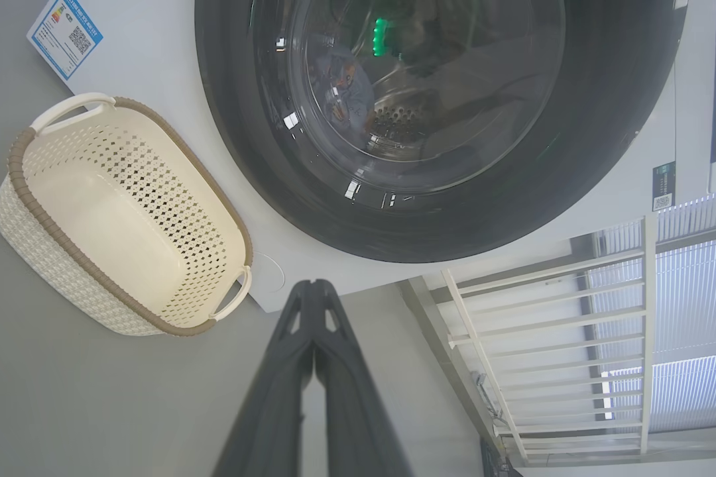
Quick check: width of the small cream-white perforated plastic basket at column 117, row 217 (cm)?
~28.1 centimeters
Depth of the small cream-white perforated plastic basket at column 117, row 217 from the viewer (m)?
~0.490 meters
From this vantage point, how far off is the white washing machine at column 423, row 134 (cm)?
~43.2 centimeters
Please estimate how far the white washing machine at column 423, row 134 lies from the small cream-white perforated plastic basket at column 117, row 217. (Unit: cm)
~46.2 centimeters
